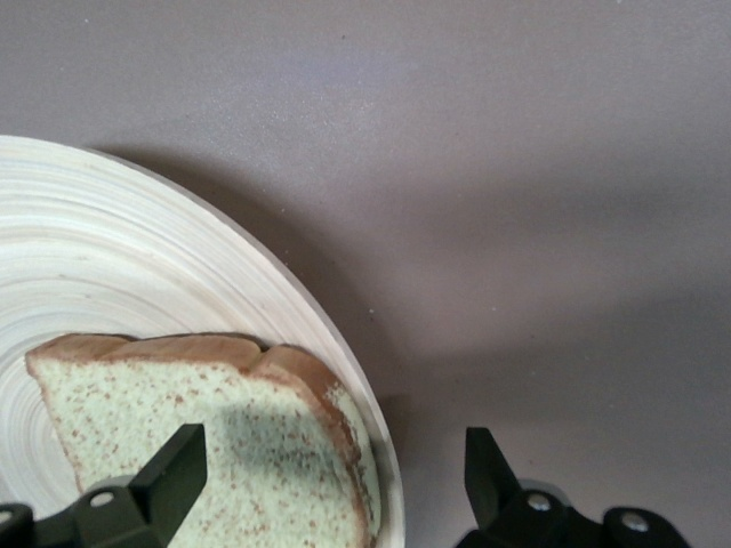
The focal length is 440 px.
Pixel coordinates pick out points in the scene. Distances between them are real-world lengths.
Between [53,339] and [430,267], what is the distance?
16.8 cm

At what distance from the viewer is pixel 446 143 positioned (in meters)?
0.171

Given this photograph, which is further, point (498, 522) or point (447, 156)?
point (447, 156)

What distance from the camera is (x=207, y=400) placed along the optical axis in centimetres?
16.7

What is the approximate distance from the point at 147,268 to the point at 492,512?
146mm

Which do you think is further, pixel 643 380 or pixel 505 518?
pixel 643 380

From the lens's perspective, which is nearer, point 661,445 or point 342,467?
point 342,467

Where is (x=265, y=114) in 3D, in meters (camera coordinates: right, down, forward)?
(-0.042, -0.065, 0.178)

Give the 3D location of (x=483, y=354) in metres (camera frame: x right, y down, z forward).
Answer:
(0.049, 0.033, 0.188)

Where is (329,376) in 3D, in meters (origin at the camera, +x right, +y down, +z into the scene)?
(-0.014, 0.036, 0.158)

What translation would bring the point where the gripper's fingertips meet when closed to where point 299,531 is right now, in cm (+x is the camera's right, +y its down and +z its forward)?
(-1.6, 4.1, 0.9)

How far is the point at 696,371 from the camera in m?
0.178

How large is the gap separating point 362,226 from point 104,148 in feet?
0.388

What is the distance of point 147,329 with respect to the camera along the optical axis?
0.186 metres

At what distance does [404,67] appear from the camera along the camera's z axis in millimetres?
166

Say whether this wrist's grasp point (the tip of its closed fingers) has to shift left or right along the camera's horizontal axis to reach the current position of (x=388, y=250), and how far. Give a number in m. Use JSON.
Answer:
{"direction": "right", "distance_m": 0.019}

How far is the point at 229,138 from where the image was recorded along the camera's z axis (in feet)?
0.598

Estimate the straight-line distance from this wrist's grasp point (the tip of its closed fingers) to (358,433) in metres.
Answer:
0.010

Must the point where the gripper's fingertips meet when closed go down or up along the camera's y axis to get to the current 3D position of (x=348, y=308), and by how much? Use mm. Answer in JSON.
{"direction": "up", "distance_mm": 45}

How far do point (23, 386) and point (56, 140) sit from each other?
117mm

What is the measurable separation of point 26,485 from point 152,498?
17.2 centimetres

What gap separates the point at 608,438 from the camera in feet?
0.622

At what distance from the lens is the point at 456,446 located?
0.200 metres

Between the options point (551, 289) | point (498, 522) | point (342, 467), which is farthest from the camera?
point (551, 289)

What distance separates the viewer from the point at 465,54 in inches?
6.39

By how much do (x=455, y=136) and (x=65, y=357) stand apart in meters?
0.183

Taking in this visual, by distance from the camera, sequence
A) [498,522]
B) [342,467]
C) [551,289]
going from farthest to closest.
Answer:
[551,289] → [342,467] → [498,522]
